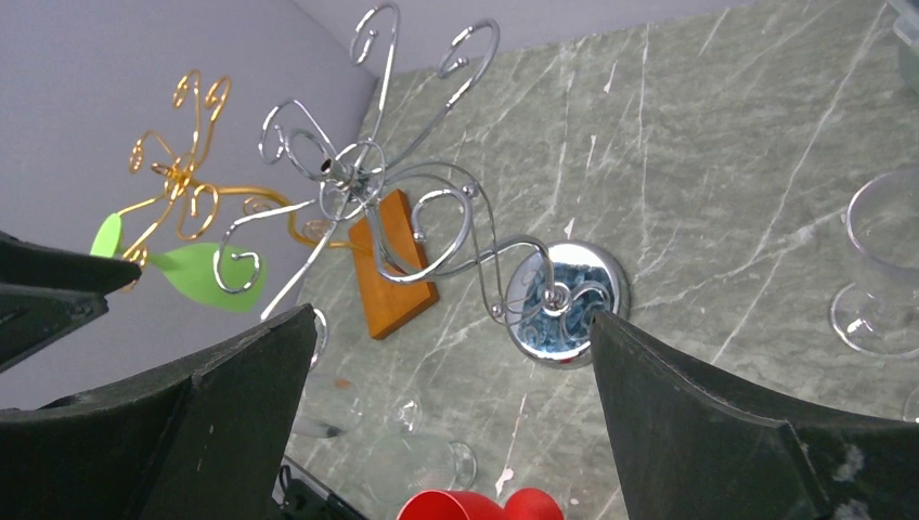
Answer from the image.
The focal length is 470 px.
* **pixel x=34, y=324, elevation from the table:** 41.8 centimeters.
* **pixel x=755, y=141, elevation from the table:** 0.0 centimeters.
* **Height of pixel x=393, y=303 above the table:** 2.1 centimeters.
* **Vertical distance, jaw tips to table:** 37.1 centimeters.
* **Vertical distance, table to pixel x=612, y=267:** 1.6 centimeters.
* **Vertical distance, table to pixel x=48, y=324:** 41.2 centimeters.
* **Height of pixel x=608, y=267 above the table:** 1.8 centimeters.
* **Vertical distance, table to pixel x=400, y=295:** 2.1 centimeters.
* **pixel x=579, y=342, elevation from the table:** 2.0 centimeters.
